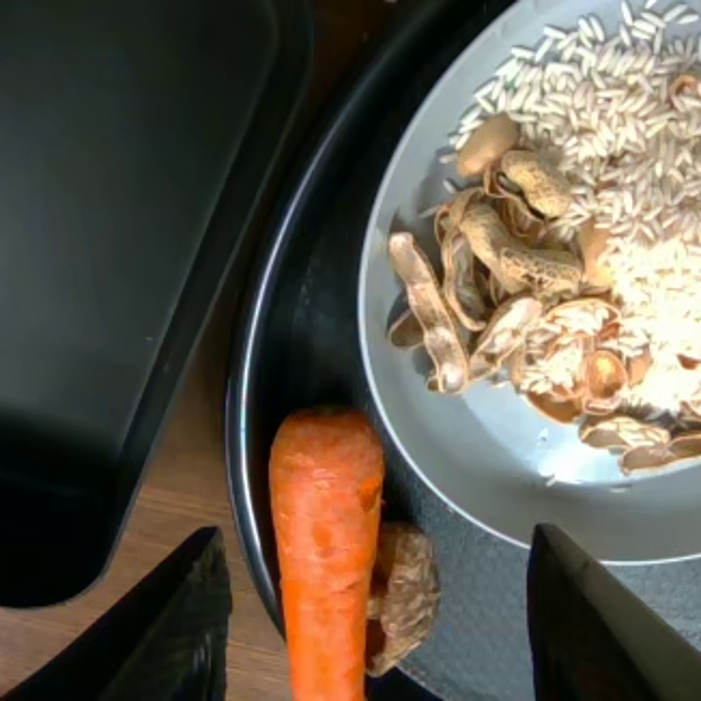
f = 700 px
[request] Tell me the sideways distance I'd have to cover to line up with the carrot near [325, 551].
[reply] 16 millimetres left
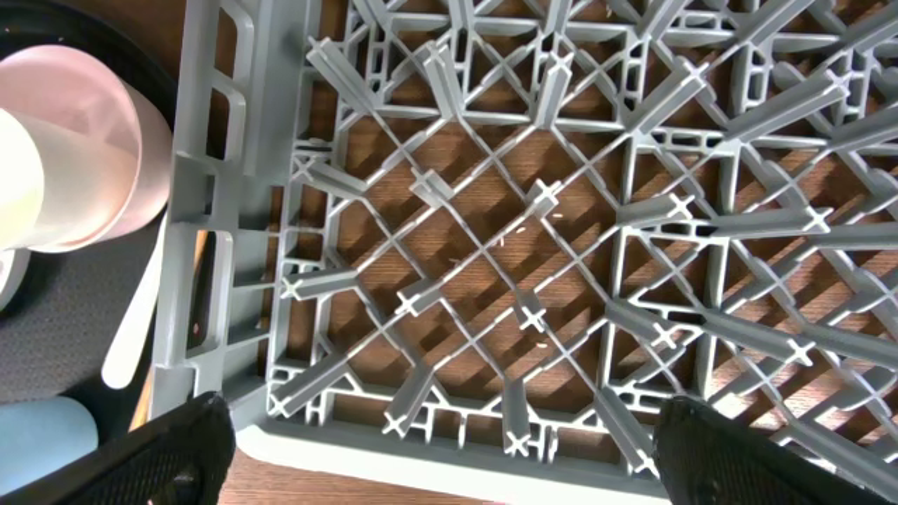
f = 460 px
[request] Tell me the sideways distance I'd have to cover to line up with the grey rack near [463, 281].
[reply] 10 millimetres right
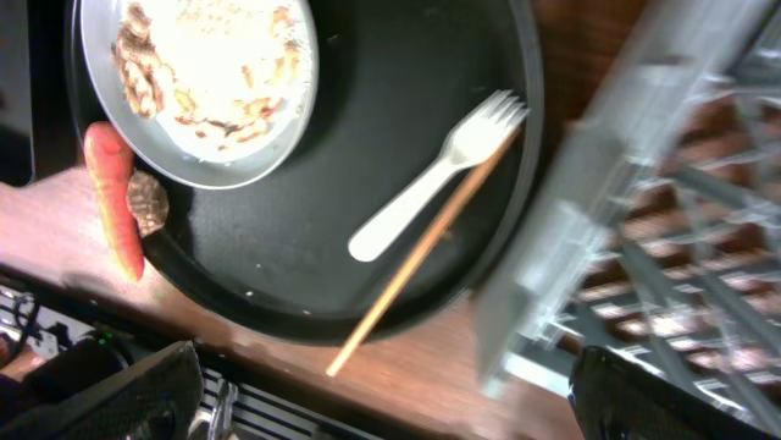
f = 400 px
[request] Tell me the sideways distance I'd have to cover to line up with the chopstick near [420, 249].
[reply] 23 millimetres right
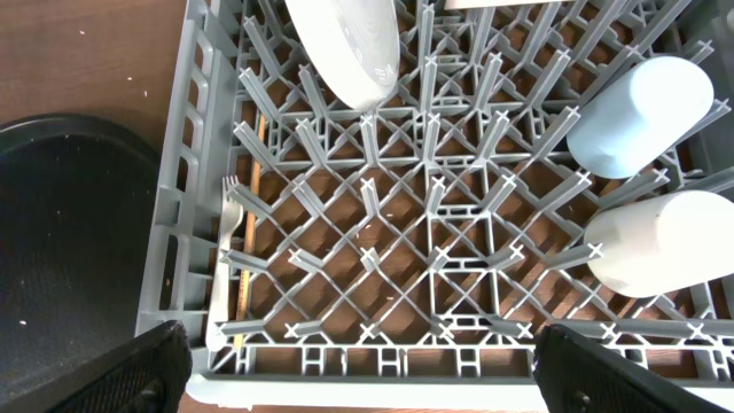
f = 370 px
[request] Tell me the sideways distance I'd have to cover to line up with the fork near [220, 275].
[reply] 133 millimetres left
